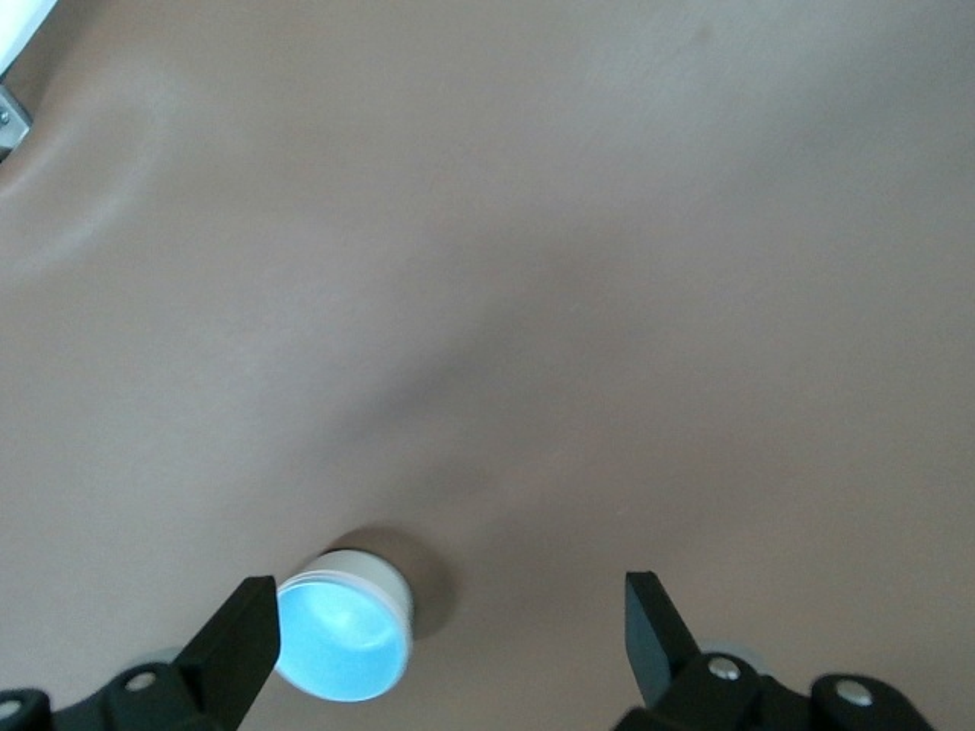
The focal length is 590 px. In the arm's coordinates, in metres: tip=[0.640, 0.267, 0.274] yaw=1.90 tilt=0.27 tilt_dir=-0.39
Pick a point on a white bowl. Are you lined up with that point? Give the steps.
White bowl: at (370, 574)
Where the gripper would land: (541, 331)
Error right in the image ≈ -0.120 m
Error up in the image ≈ -0.177 m
Image right, in the arm's axes = (cos(yaw), sin(yaw)) = (cos(1.90), sin(1.90)) = (-0.323, 0.946)
Image up, in the arm's axes = (-sin(yaw), cos(yaw)) = (-0.946, -0.323)
Move = error right × image right + error up × image up = -0.120 × (-0.323, 0.946) + (-0.177) × (-0.946, -0.323) = (0.206, -0.056) m
New position = tip + move = (0.640, 0.267) + (0.206, -0.056) = (0.846, 0.211) m
Distance to move = √(0.206² + (-0.056)²) = 0.213 m
Lined up (within 0.02 m)? 0.213 ≥ 0.02, so no
